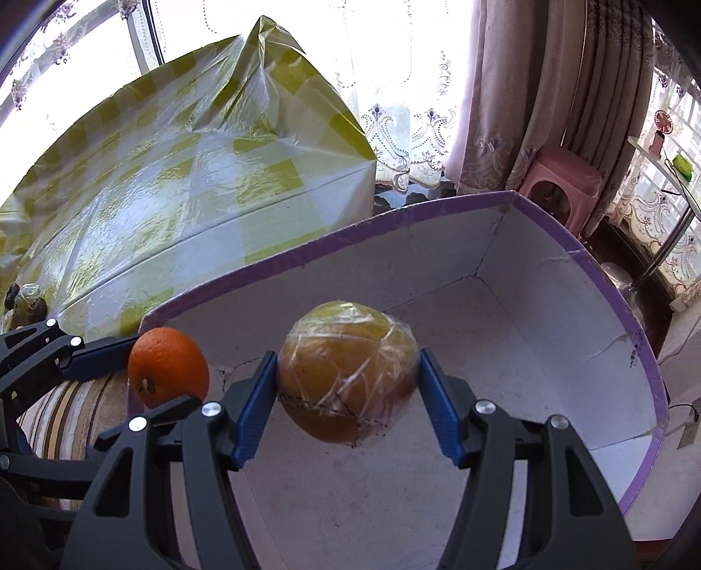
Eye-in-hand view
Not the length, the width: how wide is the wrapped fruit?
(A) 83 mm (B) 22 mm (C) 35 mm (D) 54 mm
(D) 54 mm
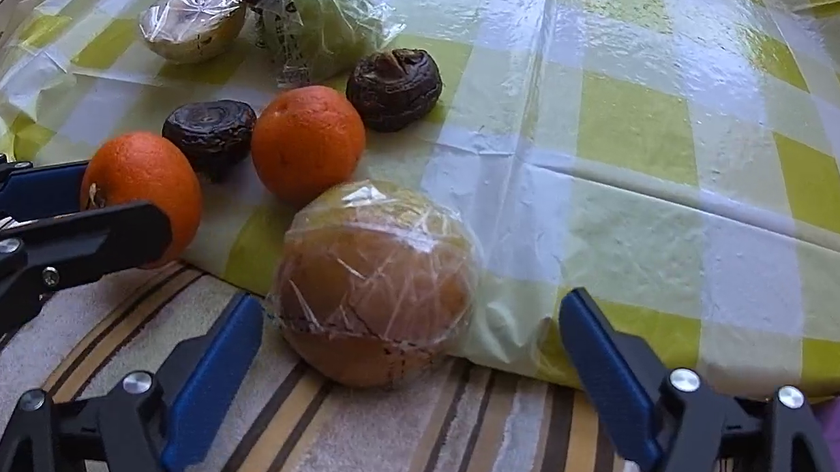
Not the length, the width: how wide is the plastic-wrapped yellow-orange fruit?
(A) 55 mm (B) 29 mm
(A) 55 mm
